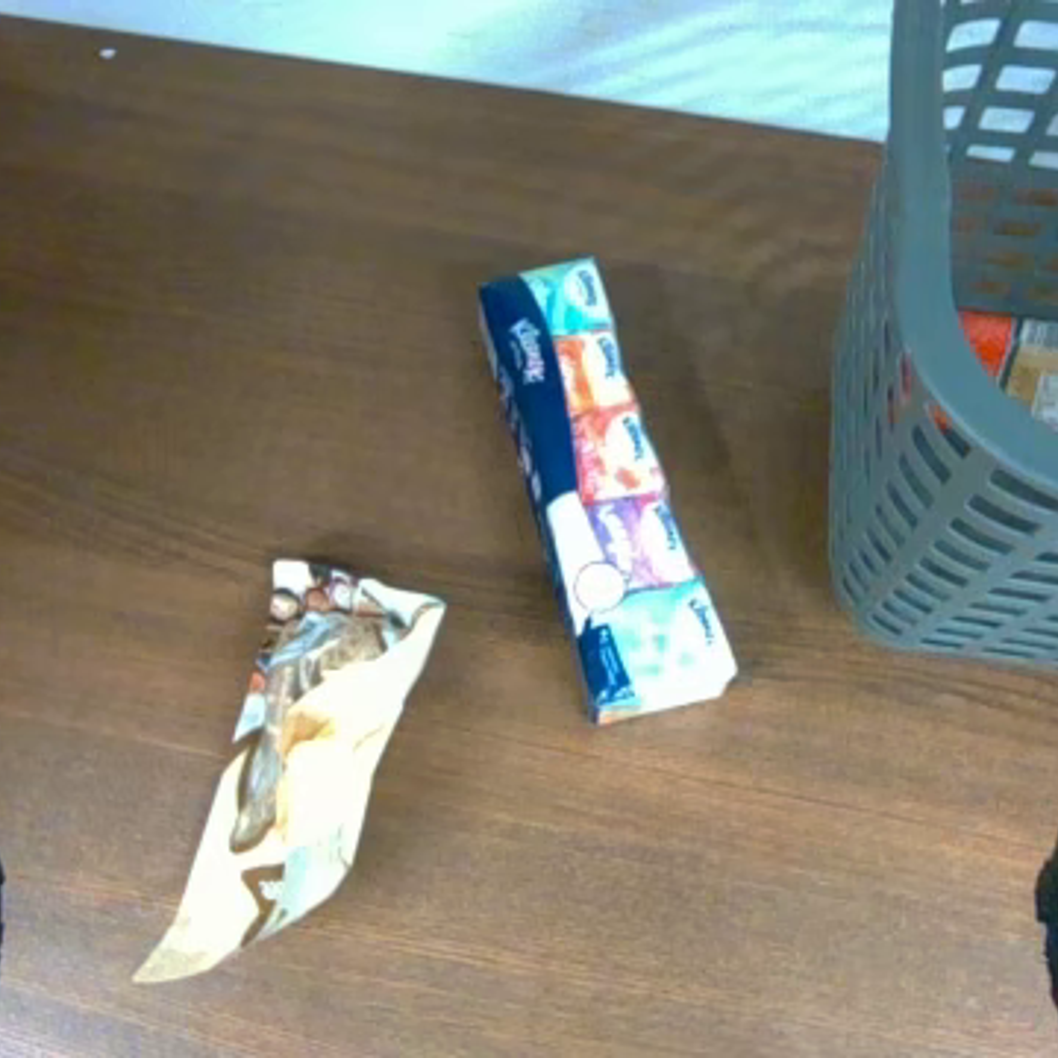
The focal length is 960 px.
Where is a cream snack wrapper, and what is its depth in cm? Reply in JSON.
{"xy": [351, 627], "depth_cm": 47.7}
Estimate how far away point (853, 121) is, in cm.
68.8
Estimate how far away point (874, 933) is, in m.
0.475
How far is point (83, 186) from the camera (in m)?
0.673
